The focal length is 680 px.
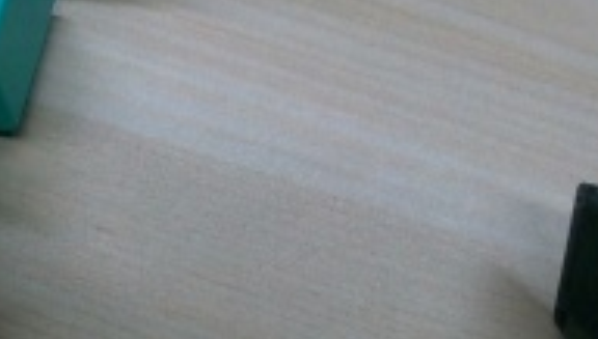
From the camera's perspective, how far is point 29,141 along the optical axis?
4.32 inches

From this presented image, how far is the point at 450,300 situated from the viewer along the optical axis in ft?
0.35

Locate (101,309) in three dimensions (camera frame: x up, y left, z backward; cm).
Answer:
(-2.1, 3.0, -9.8)

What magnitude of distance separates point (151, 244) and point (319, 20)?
0.177 ft

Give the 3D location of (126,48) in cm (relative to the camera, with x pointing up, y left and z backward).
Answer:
(2.2, 3.2, -12.1)

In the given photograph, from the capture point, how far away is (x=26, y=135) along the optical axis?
110mm

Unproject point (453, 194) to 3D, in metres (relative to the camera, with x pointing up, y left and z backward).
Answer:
(-0.004, -0.024, -0.114)

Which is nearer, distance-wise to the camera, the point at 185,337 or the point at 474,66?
the point at 185,337

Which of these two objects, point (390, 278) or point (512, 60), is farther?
point (512, 60)

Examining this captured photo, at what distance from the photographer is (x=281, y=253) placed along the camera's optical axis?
0.11 metres

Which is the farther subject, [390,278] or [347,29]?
[347,29]

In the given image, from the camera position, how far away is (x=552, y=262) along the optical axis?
111 millimetres

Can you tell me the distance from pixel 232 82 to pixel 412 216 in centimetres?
3.8

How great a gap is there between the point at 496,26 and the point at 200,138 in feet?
0.20

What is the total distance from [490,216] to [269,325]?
0.132ft

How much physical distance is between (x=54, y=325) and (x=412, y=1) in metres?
0.09

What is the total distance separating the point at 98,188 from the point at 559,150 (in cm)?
7.7

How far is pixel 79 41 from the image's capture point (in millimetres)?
121

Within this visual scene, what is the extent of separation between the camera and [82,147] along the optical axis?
4.35 inches

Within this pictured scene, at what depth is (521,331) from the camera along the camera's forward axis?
10.5cm

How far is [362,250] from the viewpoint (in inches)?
4.24
